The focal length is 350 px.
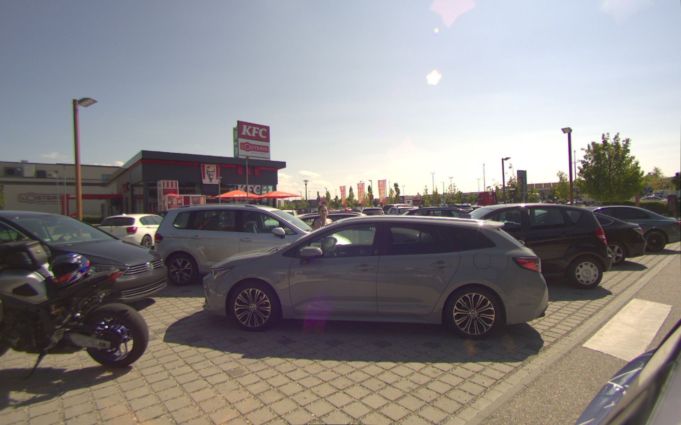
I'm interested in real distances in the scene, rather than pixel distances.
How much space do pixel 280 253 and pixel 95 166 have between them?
70.1 meters

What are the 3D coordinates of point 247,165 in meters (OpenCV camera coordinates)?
(-9.70, -4.55, 38.77)

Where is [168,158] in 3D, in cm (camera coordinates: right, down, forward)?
(-1527, -440, 3216)

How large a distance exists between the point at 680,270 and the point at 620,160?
13960mm

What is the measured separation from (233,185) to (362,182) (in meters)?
35.2

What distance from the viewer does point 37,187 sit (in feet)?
175

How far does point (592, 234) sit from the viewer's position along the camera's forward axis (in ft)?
21.6

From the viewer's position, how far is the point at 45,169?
2227 inches

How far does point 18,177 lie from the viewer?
2040 inches

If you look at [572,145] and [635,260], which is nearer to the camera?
[635,260]

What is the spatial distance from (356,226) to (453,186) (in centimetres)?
4725

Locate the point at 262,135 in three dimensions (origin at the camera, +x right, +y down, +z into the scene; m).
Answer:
(-16.06, -15.34, 77.01)

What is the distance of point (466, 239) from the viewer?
4.46 m

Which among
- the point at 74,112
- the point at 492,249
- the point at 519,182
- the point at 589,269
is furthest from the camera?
the point at 519,182

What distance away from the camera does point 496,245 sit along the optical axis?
4.27m

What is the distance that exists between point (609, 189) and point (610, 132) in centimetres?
305

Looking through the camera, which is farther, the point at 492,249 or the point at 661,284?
the point at 661,284

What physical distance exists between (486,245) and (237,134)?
7329 cm

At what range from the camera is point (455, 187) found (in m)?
48.0

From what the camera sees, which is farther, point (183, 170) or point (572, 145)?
point (183, 170)

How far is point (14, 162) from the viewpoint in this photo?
5417 cm

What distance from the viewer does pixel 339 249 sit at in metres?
5.82

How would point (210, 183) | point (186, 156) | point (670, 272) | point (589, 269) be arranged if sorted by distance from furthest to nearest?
point (210, 183)
point (186, 156)
point (670, 272)
point (589, 269)
